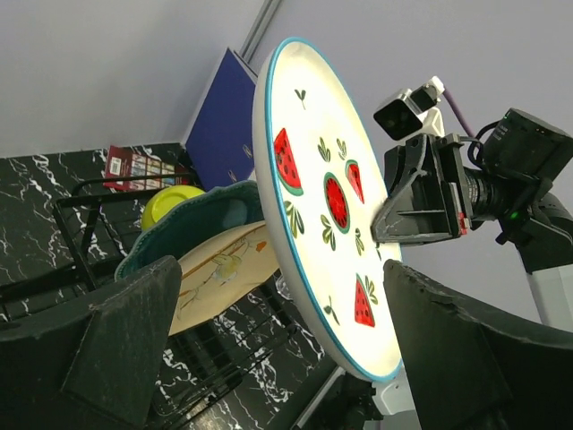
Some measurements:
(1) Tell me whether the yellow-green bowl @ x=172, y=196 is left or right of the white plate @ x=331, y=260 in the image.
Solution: Left
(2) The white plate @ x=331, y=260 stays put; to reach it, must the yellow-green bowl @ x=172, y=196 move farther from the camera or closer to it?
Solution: Closer
